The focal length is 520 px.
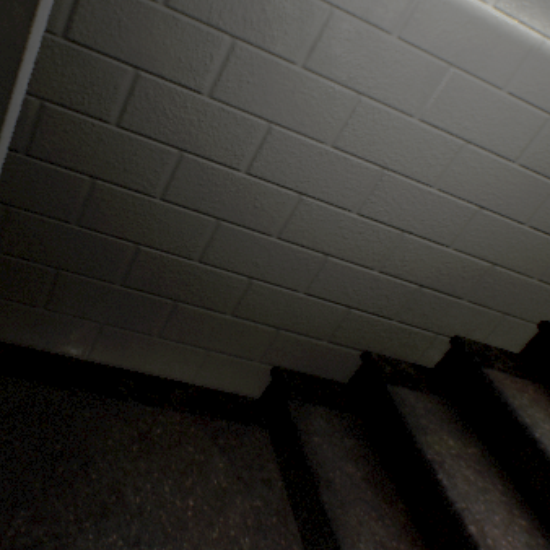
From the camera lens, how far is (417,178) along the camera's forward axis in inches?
66.4

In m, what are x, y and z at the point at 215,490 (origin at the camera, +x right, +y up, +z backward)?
(-0.20, -0.64, -1.67)

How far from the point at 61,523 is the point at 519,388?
157 cm

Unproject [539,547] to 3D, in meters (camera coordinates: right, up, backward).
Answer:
(0.69, -0.73, -1.69)

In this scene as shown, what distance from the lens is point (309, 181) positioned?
62.5 inches

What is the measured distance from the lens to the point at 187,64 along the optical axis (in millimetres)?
1274

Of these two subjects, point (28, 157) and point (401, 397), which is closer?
point (28, 157)

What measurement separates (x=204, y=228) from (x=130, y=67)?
54 cm

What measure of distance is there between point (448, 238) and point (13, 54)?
5.44 ft

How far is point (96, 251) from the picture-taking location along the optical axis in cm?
153

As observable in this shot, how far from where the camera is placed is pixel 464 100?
1566mm

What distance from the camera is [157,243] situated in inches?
61.8

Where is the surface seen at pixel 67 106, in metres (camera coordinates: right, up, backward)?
(-0.54, 0.44, -1.25)

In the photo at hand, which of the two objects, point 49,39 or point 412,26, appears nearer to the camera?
point 49,39

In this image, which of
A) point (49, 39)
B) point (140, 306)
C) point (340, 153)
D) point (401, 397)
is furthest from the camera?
point (401, 397)

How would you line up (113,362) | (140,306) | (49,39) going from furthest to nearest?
(113,362)
(140,306)
(49,39)

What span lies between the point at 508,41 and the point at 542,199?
584 millimetres

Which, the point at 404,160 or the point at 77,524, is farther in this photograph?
the point at 404,160

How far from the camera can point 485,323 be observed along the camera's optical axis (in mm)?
2171

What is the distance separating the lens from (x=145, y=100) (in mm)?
1297

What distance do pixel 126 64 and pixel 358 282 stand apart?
1.07 metres

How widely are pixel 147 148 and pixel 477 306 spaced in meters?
1.37

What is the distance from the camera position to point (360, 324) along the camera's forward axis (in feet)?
6.59
